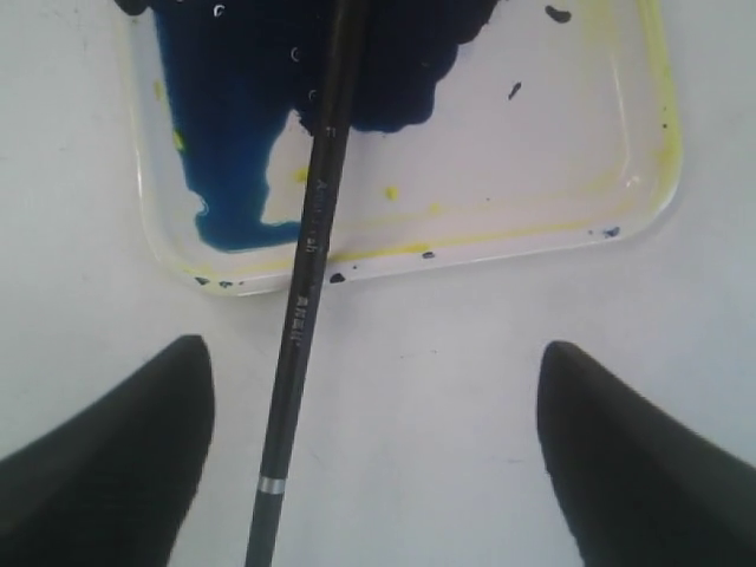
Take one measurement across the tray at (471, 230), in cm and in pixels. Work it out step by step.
True span ≈ 21.3 cm
Edges: (137, 148), (680, 148)
Apparent span = 680 - 137 = 543 px
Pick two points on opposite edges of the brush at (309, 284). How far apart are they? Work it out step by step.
True span ≈ 1.2 cm
Edges: (291, 281), (321, 286)
Apparent span = √((321 - 291)² + (286 - 281)²) = 30 px
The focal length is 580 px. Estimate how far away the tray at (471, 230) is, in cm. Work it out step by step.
Depth = focal length · true span / apparent span = 580 · 21.3 / 543 = 22.8 cm
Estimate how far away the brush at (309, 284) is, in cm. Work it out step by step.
Depth = focal length · true span / apparent span = 580 · 1.2 / 30 = 23.2 cm
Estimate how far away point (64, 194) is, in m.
0.230
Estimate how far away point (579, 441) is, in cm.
9.5
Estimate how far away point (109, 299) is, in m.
0.227
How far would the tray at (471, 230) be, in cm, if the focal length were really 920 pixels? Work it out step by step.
Depth = focal length · true span / apparent span = 920 · 21.3 / 543 = 36.1 cm
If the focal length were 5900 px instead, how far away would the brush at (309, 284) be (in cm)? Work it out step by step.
Depth = focal length · true span / apparent span = 5900 · 1.2 / 30 = 236.0 cm
